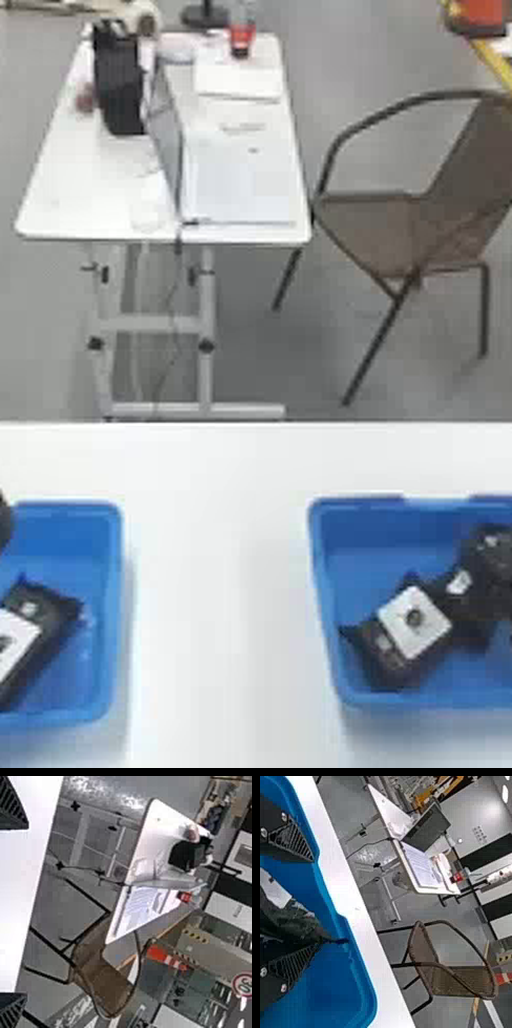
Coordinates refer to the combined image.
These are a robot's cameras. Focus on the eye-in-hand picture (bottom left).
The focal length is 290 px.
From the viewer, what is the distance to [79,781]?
1713 mm

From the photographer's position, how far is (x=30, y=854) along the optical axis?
1.623 ft

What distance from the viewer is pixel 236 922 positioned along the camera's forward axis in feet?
31.232

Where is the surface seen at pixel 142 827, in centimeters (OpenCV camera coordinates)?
(6.0, -26.6, 102.9)

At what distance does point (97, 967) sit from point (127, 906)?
0.927 m

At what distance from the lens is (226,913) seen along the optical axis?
31.637 ft

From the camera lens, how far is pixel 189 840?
1.538 m

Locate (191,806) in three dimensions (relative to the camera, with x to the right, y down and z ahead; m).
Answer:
(0.888, -1.296, 3.889)

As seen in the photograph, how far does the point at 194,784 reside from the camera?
11.838 ft

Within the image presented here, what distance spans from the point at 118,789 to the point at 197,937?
21.317 feet

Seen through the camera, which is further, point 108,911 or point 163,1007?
point 163,1007

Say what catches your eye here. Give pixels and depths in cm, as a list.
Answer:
- white table (11, 873): 47.4 cm

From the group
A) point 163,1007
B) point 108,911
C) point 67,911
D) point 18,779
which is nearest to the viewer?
point 18,779

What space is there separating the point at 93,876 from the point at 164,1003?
9452 millimetres

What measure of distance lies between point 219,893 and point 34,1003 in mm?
8367

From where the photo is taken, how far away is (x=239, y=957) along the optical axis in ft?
24.790

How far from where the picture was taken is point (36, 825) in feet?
1.565

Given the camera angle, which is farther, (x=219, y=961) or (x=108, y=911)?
(x=219, y=961)
